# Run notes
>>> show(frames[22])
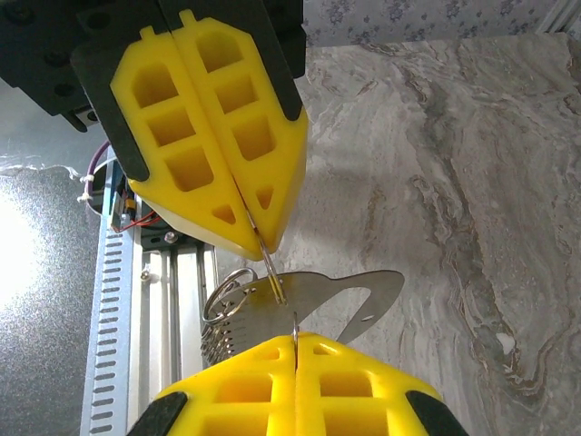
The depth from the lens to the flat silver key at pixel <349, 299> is 0.386 meters.
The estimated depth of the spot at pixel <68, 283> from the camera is 0.380 meters.
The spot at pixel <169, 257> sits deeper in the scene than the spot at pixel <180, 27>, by 0.309 meters.
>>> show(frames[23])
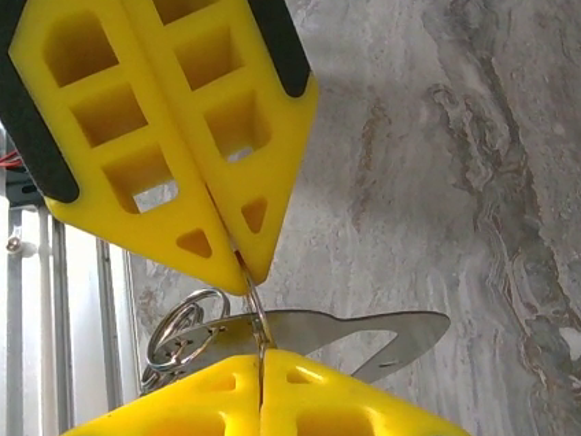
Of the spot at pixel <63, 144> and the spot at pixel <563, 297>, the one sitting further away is the spot at pixel <563, 297>.
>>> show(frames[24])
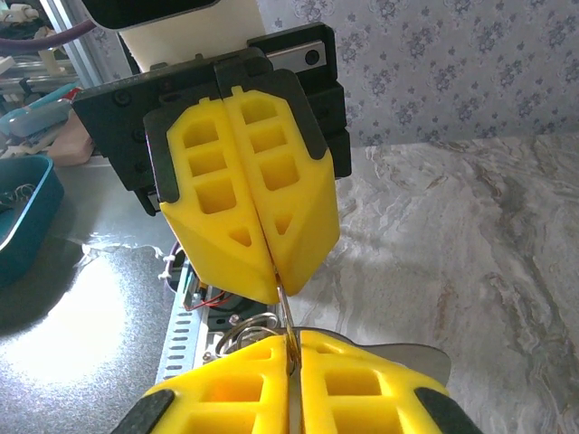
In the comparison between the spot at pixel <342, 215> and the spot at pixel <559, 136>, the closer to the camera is the spot at pixel <342, 215>.
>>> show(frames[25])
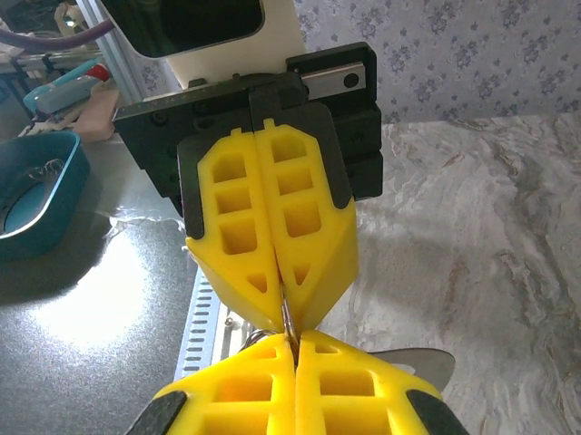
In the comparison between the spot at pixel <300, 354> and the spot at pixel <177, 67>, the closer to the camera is the spot at pixel <300, 354>.
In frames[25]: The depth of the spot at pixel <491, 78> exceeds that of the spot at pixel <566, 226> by 0.179 meters.
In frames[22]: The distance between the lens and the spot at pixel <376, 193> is 0.461 meters.
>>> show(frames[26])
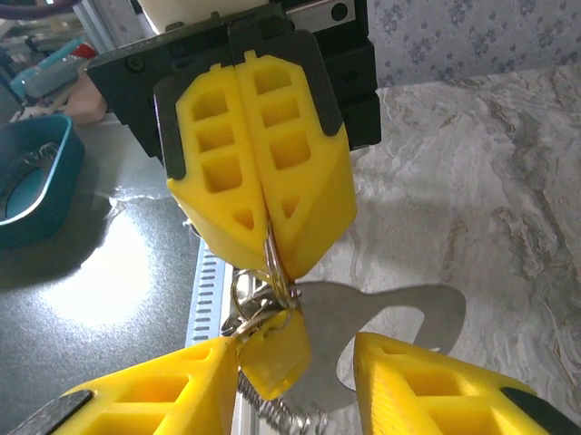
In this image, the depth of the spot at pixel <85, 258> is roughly 0.497 meters.
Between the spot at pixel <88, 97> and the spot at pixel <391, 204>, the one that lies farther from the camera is the spot at pixel <88, 97>.
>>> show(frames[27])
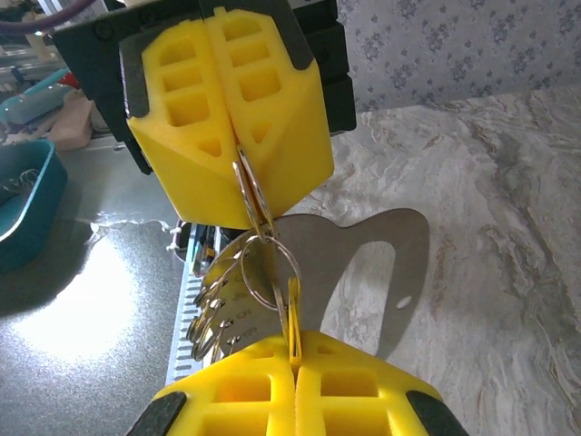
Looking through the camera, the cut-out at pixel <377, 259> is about 0.447 meters away.
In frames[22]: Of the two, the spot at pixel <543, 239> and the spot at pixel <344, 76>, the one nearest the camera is the spot at pixel <543, 239>.
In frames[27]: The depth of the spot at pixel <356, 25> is 0.601 meters.
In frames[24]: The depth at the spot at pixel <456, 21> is 0.562 meters.
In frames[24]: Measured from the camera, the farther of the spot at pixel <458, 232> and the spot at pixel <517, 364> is the spot at pixel <458, 232>.
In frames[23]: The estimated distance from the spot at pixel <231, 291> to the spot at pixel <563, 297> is 0.365 meters.
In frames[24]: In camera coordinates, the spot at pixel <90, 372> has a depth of 0.392 meters.
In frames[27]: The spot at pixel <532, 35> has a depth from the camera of 0.636 meters.
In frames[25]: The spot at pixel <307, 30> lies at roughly 0.590 meters from the camera.
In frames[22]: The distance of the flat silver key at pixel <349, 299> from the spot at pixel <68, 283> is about 0.305 meters.
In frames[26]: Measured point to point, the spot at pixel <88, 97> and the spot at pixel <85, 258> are 0.396 meters apart.
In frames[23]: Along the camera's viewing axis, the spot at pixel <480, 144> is 0.444 meters out.
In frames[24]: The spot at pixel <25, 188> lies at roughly 0.607 meters from the camera.
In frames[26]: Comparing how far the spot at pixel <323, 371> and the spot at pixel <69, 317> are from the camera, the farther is the spot at pixel <69, 317>.
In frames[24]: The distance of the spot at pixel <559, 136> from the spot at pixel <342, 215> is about 0.451 meters.
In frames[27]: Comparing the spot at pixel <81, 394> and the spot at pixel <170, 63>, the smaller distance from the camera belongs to the spot at pixel <170, 63>.
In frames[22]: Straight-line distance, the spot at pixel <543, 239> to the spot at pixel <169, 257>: 0.455 meters.
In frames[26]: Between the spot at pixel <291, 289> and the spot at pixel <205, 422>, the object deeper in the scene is the spot at pixel <291, 289>.
